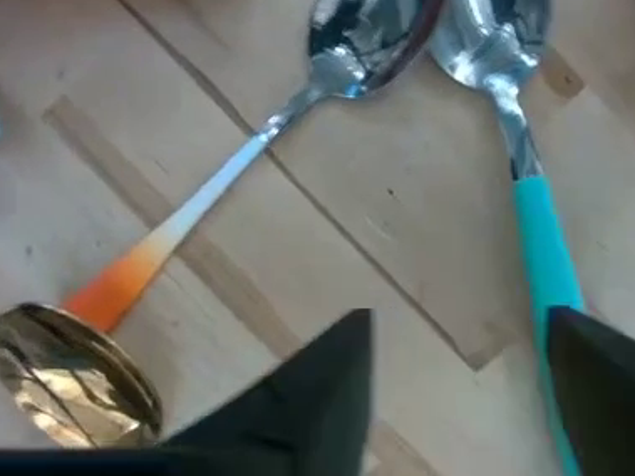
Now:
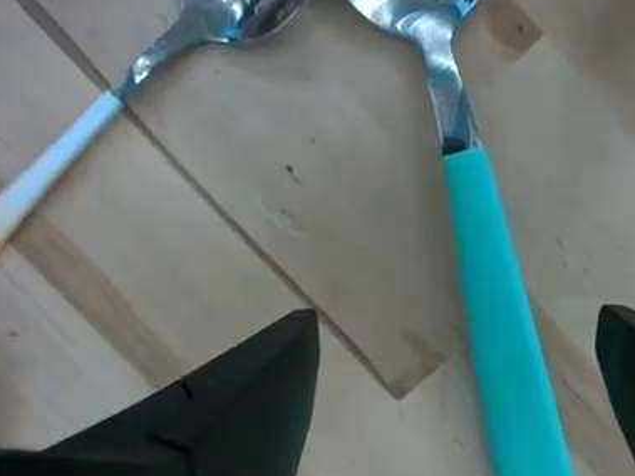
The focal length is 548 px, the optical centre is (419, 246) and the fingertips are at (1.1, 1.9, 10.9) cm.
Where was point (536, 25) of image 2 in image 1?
[580, 78]
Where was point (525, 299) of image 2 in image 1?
[579, 291]
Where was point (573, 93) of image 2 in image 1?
[611, 128]
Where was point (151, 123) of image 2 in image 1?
[285, 160]
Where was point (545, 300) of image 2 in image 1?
[593, 293]
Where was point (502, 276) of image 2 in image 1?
[561, 273]
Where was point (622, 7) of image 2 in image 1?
out of view
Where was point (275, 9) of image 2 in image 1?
[387, 73]
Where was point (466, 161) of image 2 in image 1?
[532, 184]
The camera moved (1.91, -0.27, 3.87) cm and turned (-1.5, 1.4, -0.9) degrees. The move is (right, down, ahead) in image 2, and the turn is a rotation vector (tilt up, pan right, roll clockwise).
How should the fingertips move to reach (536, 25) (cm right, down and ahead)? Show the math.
Same point in image 1: (580, 78)
Lens distortion: small
Without the rotation = (580, 78) rotated by (1.5, -1.4, 0.9) degrees = (570, 66)
Disparity in y = 66 - 25 = 41 px
Pixels from centre = 66 - 246 = -180 px
Depth = (focal length * move down - pixels from centre * move ahead) / disparity = (548 * (-0.27) - (-180) * 3.87) / 41 = (-147.96 - (-696.6)) / 41 = 548.64 / 41 = 13.4 cm
Right of the camera = (x - centre x) * depth / focal length = (536 - 419) * 13.4 / 548 = 2.9 cm
Down from the camera = (y - centre y) * depth / focal length = (25 - 246) * 13.4 / 548 = -5.4 cm
Offset = (right, down, depth) - fingertips = (2.9, -5.4, 13.4) - (1.1, 1.9, 10.9) = (1.8, -7.3, 2.5) cm
Is that point where the fingertips would close? no
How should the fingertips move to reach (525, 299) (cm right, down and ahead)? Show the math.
Same point in image 1: (579, 291)
Lens distortion: small
Without the rotation = (579, 291) rotated by (1.5, -1.4, 0.9) degrees = (564, 279)
Disparity in x = 564 - 525 = 39 px
Pixels from centre = 564 - 419 = 145 px
Depth = (focal length * move right - pixels from centre * move ahead) / disparity = (548 * 1.91 - 145 * 3.87) / 39 = (1046.68 - 561.15) / 39 = 485.53 / 39 = 12.4 cm
Right of the camera = (x - centre x) * depth / focal length = (525 - 419) * 12.4 / 548 = 2.4 cm
Down from the camera = (y - centre y) * depth / focal length = (299 - 246) * 12.4 / 548 = 1.2 cm
Offset = (right, down, depth) - fingertips = (2.4, 1.2, 12.4) - (1.1, 1.9, 10.9) = (1.3, -0.7, 1.5) cm
Is that point where the fingertips would close? no
